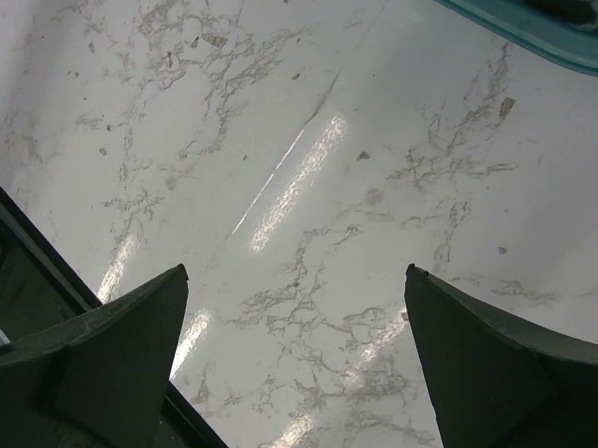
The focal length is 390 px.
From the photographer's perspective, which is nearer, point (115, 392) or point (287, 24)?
point (115, 392)

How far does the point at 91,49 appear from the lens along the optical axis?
1.277ft

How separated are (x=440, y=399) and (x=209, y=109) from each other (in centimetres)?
30.2

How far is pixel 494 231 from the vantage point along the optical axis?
26.6 cm

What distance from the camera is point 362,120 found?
292 millimetres

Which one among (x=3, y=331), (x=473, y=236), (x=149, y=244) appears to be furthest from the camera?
(x=3, y=331)

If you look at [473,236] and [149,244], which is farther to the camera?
[149,244]

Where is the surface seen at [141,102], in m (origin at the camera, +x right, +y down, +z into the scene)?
(-0.152, -0.118, 0.372)

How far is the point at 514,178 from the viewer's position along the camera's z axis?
25.8 centimetres

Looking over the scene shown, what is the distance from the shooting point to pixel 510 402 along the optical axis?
0.248 feet

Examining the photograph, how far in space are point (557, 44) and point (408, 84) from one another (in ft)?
0.369

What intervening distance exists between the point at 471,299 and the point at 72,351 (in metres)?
0.096

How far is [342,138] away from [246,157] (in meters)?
0.087

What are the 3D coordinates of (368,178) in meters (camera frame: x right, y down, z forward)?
(0.053, -0.035, 0.295)

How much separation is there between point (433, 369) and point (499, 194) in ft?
0.603

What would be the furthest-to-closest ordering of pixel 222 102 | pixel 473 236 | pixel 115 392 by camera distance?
pixel 222 102, pixel 473 236, pixel 115 392

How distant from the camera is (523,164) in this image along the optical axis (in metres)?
0.255

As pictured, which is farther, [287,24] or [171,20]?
[171,20]

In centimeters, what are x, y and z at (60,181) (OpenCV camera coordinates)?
(-26.6, -4.8, 42.8)

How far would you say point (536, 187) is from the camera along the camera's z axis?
25.3 cm

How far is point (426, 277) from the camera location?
0.127 meters

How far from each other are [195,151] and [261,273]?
127 mm

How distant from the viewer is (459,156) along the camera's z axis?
26.9cm
